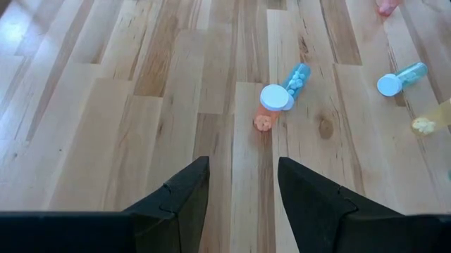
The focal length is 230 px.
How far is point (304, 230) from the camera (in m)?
0.08
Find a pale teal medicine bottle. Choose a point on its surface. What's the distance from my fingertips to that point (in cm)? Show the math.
Where the fingertips would meet: at (248, 168), depth ~ 11.0 cm
Pale teal medicine bottle: at (393, 81), depth ~ 27.8 cm
Ahead = object depth - fingertip depth = 27.8 - 11.0 = 16.8 cm
Right of the fingertips ~ 19.5 cm
Down from the fingertips ~ -7.7 cm
Total distance = sqrt(ahead**2 + right**2 + down**2) = sqrt(16.8**2 + 19.5**2 + (-7.7)**2) = 26.9 cm
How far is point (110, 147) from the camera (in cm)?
25.1
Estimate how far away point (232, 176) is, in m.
0.24
